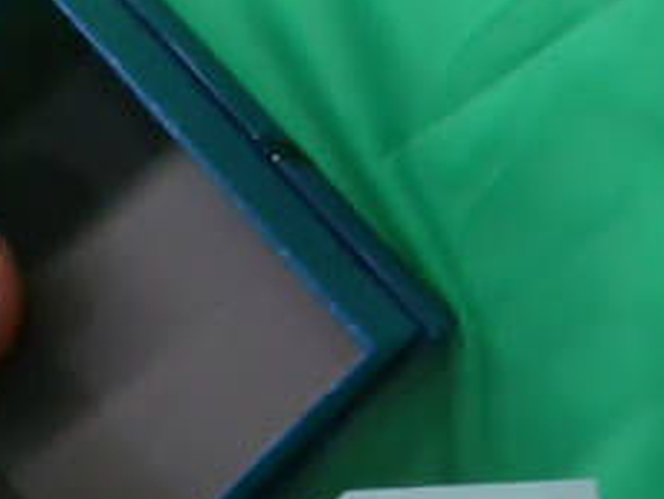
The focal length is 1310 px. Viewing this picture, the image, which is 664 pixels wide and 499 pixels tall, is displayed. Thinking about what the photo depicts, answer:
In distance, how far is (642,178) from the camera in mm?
386

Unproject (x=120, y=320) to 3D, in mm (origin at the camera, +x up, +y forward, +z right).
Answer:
(-23, 433, -68)

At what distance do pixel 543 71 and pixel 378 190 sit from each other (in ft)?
0.21

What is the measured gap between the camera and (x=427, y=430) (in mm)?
408

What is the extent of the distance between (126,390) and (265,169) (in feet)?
0.33

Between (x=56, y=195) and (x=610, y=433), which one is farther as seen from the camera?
(x=56, y=195)

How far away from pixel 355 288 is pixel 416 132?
0.07 metres

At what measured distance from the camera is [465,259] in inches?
15.85

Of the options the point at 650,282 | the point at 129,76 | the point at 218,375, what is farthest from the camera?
the point at 218,375

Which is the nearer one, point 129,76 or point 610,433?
point 129,76

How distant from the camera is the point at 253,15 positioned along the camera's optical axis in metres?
0.42

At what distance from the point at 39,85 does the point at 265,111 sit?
0.08 m

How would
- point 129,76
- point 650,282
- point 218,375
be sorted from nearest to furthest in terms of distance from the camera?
point 129,76, point 650,282, point 218,375

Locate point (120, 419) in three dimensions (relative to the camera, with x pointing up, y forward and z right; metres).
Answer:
(-0.055, 0.435, -0.068)

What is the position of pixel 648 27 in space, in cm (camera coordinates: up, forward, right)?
(6.6, 38.3, 9.4)

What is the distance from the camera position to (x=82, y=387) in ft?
1.44

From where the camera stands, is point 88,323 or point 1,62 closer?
point 1,62

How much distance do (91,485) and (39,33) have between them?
146mm

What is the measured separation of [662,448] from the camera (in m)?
0.39

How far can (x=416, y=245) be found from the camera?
1.331ft

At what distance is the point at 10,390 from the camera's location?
0.45 metres

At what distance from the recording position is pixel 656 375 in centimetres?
38.8
